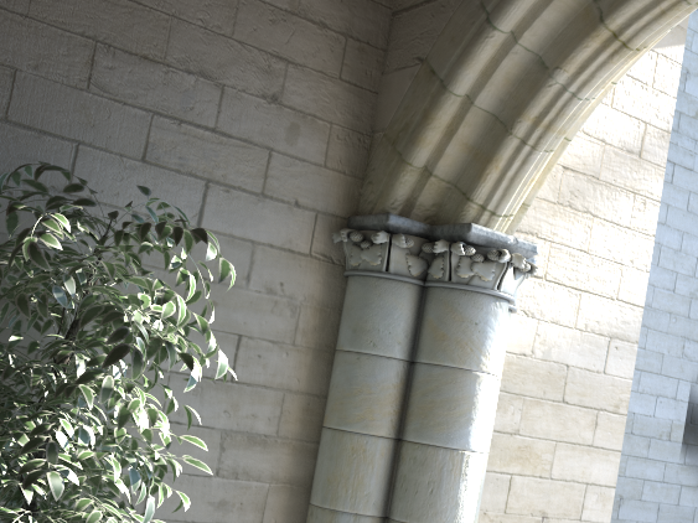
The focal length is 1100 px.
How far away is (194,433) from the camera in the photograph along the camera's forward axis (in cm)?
308

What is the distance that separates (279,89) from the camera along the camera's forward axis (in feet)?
10.7

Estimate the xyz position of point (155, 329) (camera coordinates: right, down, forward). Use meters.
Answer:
(-0.41, 0.15, 2.39)

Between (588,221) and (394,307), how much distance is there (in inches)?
41.6

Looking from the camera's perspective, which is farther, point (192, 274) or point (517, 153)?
point (517, 153)

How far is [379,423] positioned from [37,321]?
0.98 metres

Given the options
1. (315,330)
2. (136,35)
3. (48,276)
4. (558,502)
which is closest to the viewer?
(48,276)

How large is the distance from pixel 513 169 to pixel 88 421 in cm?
135

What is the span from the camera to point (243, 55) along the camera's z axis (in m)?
3.20

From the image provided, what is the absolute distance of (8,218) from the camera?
2750 mm

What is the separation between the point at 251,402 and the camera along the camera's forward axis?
3.18 m

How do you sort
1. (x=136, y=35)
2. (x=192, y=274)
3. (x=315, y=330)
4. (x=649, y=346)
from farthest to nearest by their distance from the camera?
(x=649, y=346), (x=315, y=330), (x=136, y=35), (x=192, y=274)

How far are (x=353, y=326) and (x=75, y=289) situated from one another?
1.04m

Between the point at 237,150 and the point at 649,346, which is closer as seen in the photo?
the point at 237,150

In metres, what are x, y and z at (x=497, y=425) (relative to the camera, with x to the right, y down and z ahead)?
(0.50, 0.56, 3.67)

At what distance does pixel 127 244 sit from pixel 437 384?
962 mm

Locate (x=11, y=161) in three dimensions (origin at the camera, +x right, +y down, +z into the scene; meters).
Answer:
(-0.83, -0.24, 2.85)

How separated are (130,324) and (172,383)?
2.58ft

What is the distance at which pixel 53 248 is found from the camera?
2.35m

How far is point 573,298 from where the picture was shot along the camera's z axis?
152 inches

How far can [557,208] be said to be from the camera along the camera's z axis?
3.83 m

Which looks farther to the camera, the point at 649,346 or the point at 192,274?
the point at 649,346

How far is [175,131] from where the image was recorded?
10.1 ft
